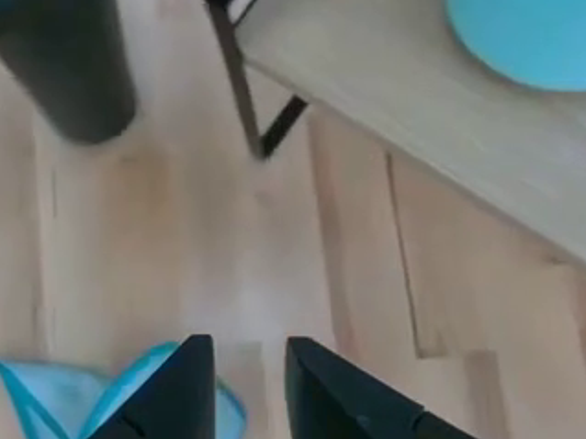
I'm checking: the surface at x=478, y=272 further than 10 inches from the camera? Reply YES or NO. YES
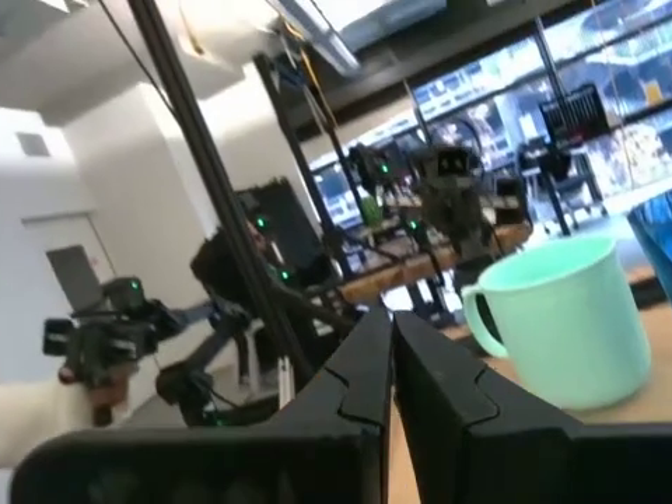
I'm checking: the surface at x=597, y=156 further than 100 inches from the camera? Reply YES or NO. YES
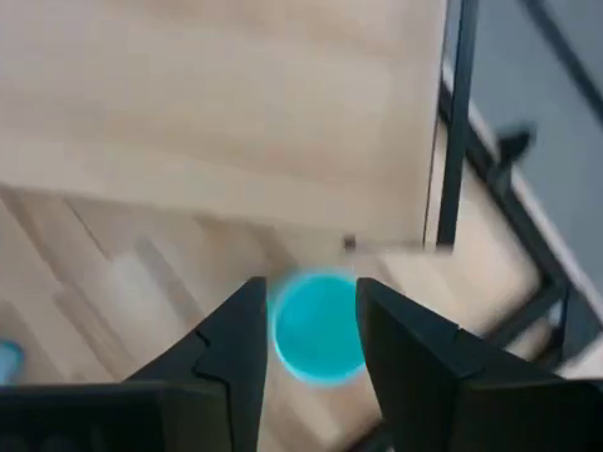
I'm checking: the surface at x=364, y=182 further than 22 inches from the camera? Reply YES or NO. NO
